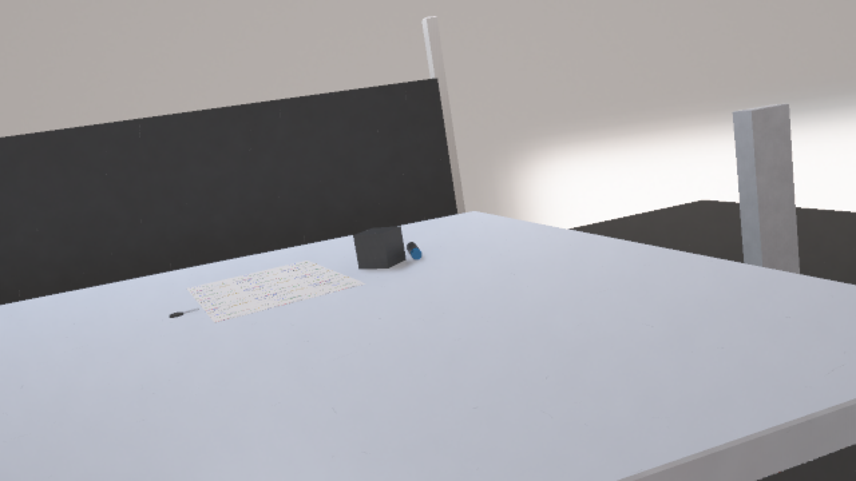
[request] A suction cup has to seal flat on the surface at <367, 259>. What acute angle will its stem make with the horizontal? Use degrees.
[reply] About 0°.
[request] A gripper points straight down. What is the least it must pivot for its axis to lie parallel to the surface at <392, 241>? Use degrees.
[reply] About 0°.
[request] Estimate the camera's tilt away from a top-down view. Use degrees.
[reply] About 80°.
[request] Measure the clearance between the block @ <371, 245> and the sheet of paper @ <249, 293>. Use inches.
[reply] About 1 in.
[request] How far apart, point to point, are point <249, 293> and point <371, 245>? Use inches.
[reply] About 8 in.
